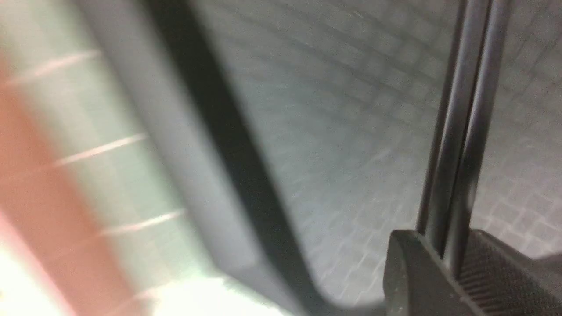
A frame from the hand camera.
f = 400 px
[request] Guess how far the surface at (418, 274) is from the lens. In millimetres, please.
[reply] Roughly 93 mm
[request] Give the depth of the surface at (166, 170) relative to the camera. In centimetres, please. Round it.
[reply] Roughly 18 cm
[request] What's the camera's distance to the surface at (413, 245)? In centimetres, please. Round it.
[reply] Roughly 11 cm
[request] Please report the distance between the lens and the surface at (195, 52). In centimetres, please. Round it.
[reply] Roughly 17 cm
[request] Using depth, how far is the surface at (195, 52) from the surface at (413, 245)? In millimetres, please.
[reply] Roughly 116 mm
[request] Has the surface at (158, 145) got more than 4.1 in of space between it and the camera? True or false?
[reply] True
